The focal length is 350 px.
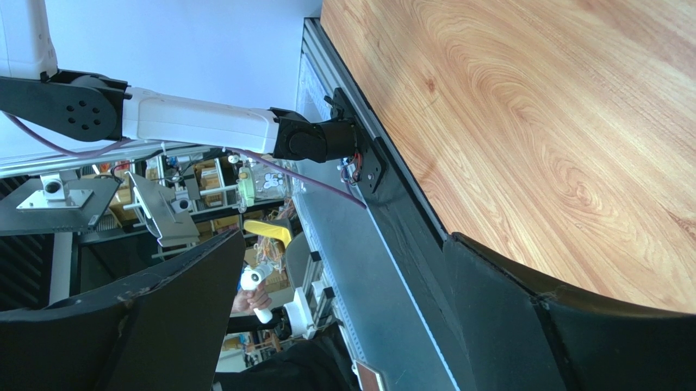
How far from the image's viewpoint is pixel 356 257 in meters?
0.72

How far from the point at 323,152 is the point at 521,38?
0.33 meters

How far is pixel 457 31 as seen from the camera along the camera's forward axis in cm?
34.4

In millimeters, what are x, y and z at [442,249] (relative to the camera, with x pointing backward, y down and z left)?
(-444, 70, -125)

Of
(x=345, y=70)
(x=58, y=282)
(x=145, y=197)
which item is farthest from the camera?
(x=58, y=282)

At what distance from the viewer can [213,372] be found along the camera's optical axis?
0.379 feet

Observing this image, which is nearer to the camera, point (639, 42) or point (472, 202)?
point (639, 42)

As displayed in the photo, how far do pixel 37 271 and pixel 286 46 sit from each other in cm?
471.8

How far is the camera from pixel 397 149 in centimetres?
50.3

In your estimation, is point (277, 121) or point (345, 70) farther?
point (345, 70)

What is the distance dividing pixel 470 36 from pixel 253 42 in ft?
1.81

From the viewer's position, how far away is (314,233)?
3.278 feet

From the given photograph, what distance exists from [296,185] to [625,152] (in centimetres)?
85.0

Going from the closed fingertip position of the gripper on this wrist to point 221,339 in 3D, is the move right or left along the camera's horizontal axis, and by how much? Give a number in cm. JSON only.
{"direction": "left", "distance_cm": 4.3}

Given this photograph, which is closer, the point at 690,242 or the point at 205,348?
the point at 205,348

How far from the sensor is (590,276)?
0.27m

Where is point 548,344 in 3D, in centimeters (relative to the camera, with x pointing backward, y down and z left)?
(-7.1, 3.1, -4.2)

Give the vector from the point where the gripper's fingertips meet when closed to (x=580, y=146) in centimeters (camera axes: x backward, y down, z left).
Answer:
(-10.5, -5.2, -17.4)

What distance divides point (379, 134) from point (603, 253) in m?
0.34

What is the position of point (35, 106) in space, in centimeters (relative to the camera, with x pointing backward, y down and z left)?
(-37.2, -9.4, 33.0)

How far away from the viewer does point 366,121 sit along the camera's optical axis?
1.833 ft

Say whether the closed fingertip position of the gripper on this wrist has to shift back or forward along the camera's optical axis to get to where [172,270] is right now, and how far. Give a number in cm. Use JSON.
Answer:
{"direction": "back", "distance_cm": 5.4}

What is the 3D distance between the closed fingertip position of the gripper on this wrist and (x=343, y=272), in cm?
69.2

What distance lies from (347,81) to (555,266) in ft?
1.43

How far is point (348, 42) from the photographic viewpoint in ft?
1.87

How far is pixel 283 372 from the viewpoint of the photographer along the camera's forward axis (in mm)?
1084

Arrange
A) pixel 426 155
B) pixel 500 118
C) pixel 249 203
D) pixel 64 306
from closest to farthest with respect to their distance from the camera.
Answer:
pixel 64 306
pixel 500 118
pixel 426 155
pixel 249 203
